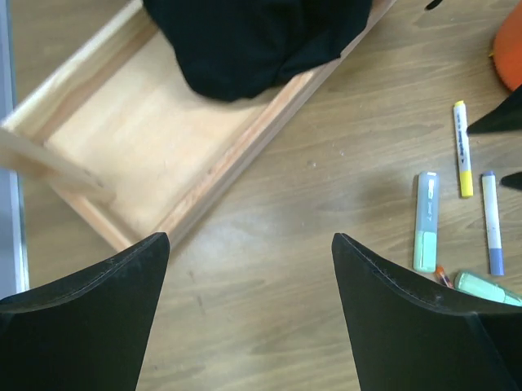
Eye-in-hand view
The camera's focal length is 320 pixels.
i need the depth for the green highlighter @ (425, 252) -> 35.4 cm, roughly.
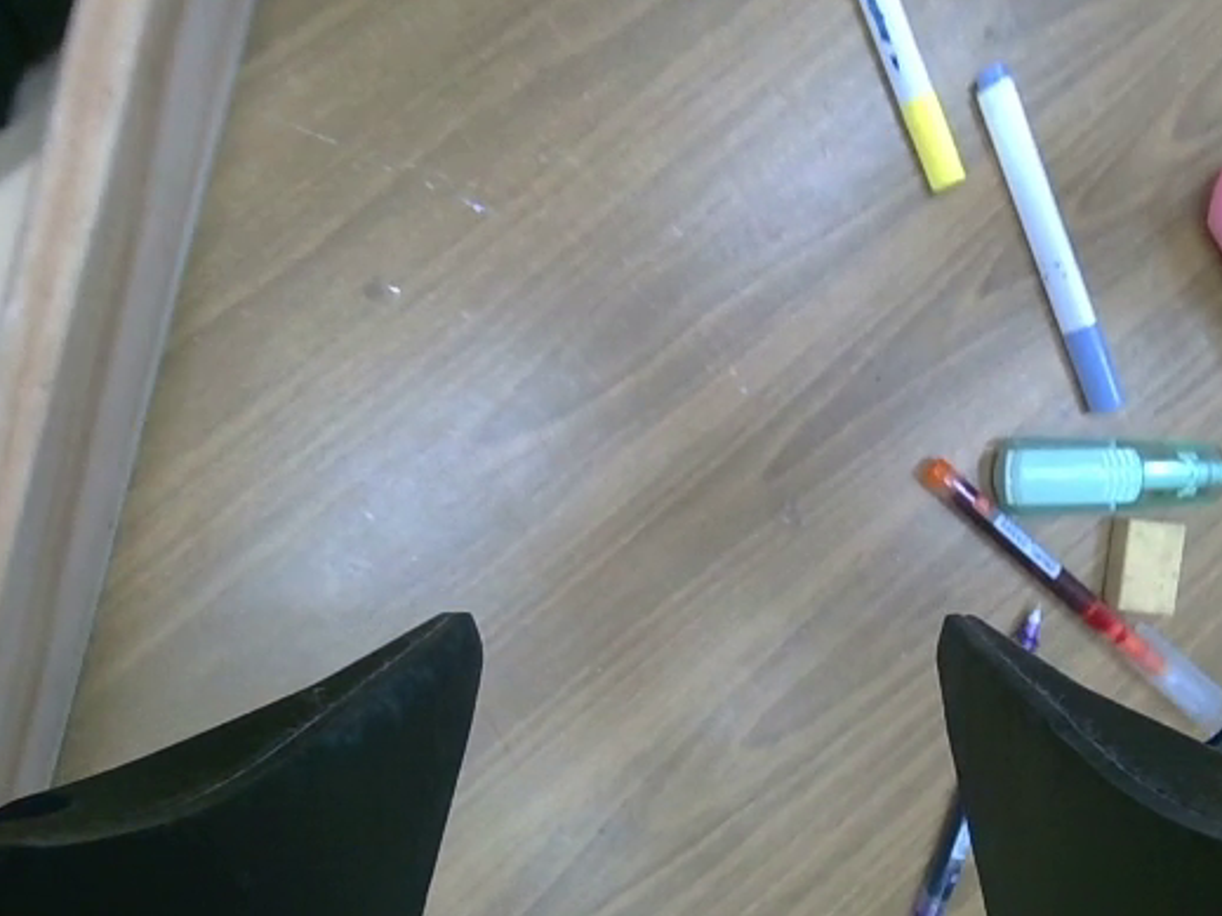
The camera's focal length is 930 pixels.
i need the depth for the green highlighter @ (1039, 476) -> 31.1 cm, roughly.
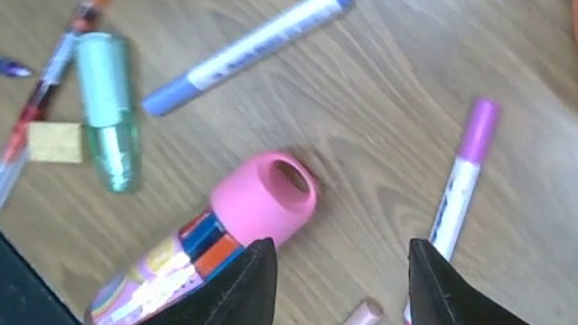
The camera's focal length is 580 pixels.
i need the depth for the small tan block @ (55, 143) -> 31.2 cm, roughly.
